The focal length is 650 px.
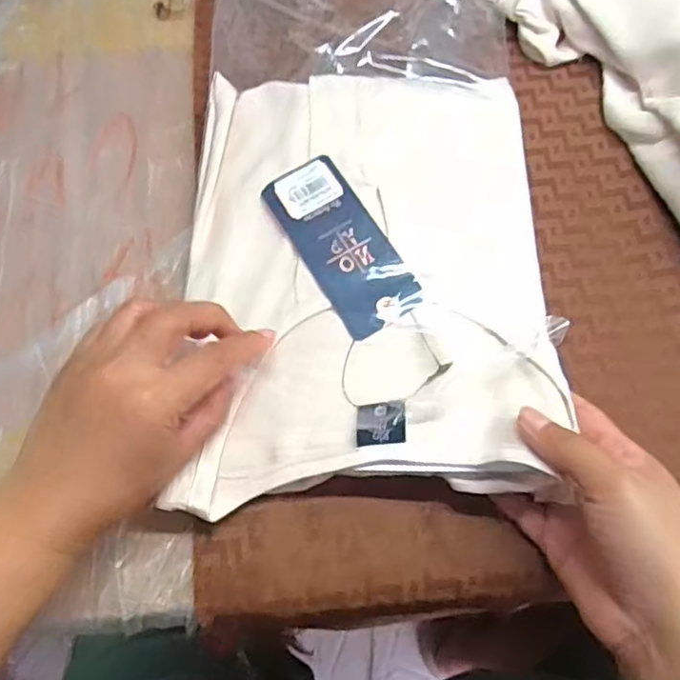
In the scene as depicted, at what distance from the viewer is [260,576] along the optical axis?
33.2 centimetres

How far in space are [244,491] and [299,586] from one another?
0.184ft

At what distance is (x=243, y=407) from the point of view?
35.4cm

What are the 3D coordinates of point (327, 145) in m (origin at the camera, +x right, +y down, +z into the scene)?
(-0.008, -0.121, 0.404)

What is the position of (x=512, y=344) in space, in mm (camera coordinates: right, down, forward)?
(92, 2, 342)

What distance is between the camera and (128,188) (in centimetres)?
45.5

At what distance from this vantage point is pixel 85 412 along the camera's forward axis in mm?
292

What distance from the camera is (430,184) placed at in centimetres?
39.7

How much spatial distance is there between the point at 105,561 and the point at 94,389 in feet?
0.341

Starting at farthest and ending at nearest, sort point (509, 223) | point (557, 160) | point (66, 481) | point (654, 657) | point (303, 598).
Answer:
point (557, 160)
point (509, 223)
point (303, 598)
point (66, 481)
point (654, 657)

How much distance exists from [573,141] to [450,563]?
30.4 centimetres

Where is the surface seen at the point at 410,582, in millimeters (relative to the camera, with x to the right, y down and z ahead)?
(36, 124, 329)

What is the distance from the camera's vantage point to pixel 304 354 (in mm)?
359

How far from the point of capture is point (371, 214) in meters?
0.381

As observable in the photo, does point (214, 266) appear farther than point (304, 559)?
Yes

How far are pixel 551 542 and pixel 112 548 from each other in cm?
22.6

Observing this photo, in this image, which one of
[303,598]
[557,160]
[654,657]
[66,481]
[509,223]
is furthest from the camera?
[557,160]

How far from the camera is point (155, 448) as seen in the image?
0.973 ft

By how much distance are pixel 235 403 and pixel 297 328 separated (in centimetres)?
5.4

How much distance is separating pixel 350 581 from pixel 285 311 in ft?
0.492

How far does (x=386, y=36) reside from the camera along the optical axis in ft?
1.615

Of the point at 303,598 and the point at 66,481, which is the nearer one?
the point at 66,481

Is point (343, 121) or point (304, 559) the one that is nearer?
point (304, 559)
